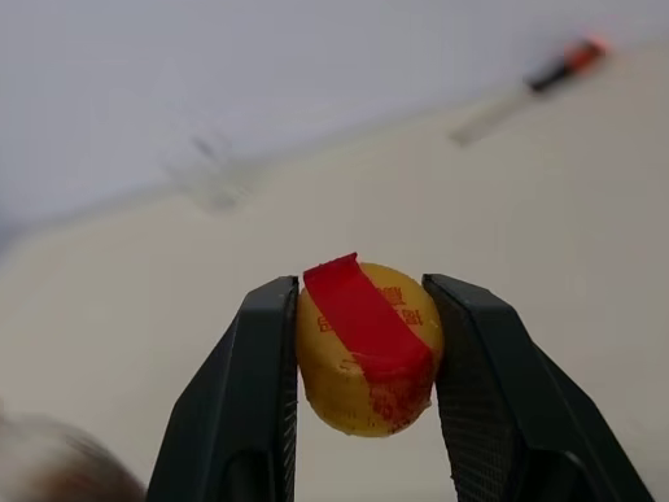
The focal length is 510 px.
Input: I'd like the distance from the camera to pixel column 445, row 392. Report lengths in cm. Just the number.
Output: 8.6
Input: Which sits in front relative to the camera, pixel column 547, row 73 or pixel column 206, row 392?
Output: pixel column 206, row 392
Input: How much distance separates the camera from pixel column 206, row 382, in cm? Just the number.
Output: 6.9
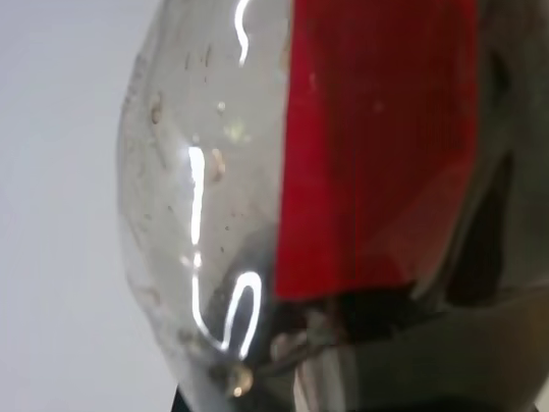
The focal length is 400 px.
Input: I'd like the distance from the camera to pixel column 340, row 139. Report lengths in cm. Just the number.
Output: 12.9
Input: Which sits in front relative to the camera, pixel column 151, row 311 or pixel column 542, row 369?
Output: pixel column 542, row 369
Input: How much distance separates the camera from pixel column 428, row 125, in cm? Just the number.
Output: 13.6
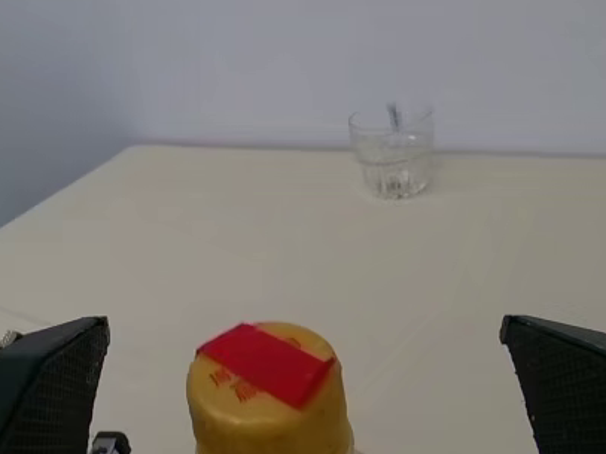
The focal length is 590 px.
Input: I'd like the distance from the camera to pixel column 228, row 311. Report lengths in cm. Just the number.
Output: 48.8
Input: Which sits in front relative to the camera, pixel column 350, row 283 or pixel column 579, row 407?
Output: pixel column 579, row 407
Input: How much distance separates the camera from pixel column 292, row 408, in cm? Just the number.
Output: 8.8
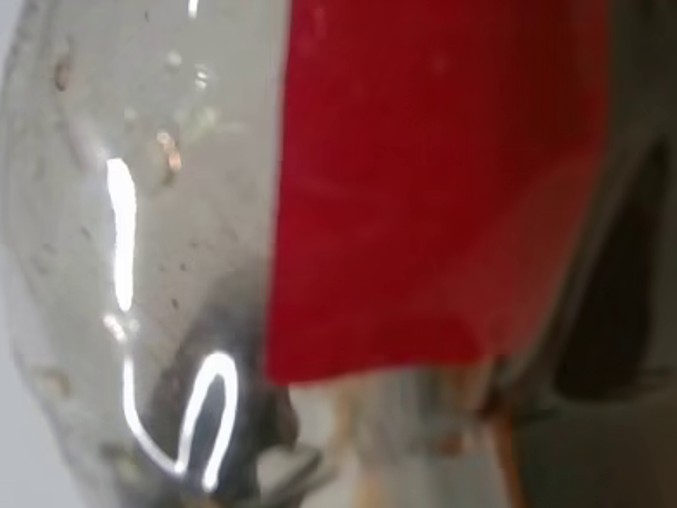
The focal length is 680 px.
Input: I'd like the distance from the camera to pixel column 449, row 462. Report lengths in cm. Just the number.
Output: 9.4
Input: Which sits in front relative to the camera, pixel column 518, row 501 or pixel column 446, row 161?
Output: pixel column 518, row 501
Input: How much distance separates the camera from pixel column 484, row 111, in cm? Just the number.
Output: 15.4
